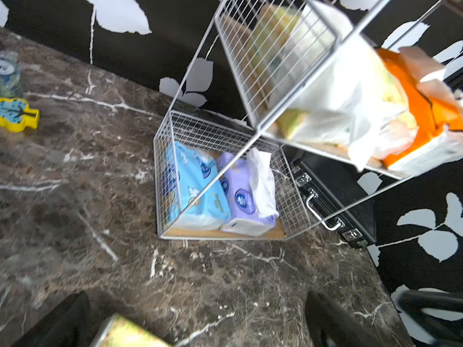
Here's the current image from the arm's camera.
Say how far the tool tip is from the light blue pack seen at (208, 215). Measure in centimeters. Around 24 centimeters to the light blue pack seen at (208, 215).
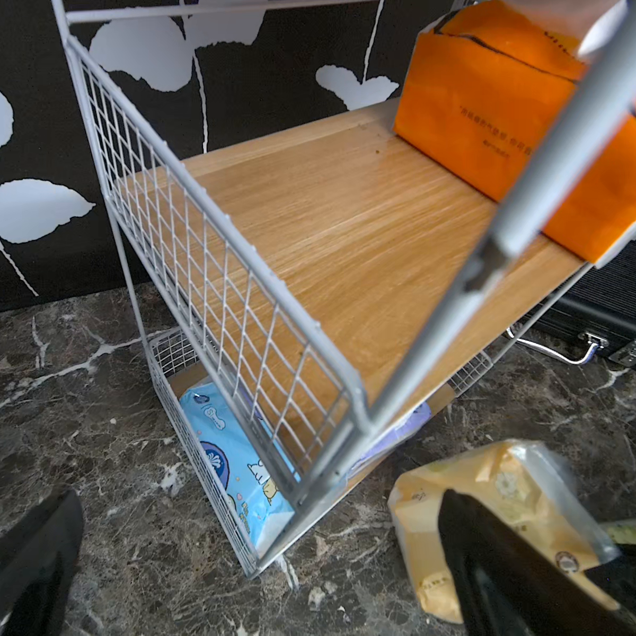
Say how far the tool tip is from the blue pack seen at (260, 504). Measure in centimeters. Around 22 centimeters to the blue pack seen at (260, 504).
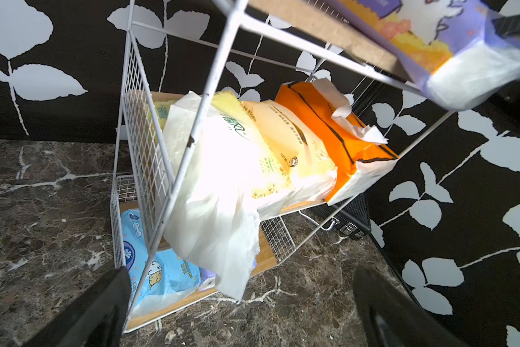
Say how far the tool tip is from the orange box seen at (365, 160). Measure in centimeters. Around 21 centimeters to the orange box seen at (365, 160).
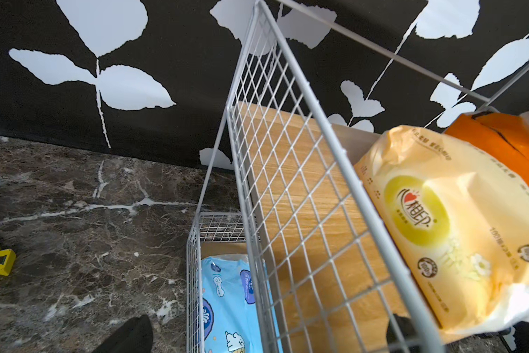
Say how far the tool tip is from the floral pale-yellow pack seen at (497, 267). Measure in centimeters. Around 12 centimeters to the floral pale-yellow pack seen at (497, 267).
